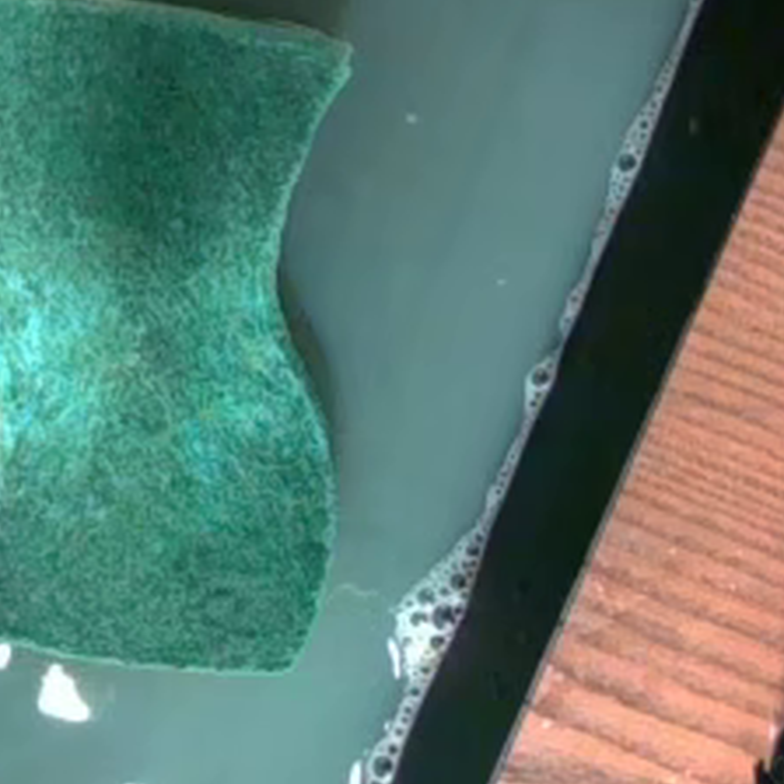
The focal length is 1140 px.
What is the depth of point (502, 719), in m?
0.208
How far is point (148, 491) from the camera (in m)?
0.185
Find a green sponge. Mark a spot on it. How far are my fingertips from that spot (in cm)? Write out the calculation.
Where the fingertips would meet: at (307, 783), depth ≈ 9.5 cm
Green sponge: at (120, 113), depth ≈ 17.3 cm
Forward = object depth - fingertip depth = 17.3 - 9.5 = 7.8 cm
Right of the fingertips ≈ -2.9 cm
Down from the fingertips ≈ -7.4 cm
Straight-line distance = √(forward² + right² + down²) = √(7.8² + (-2.9)² + (-7.4)²) = 11.1 cm
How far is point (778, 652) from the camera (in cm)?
25.3
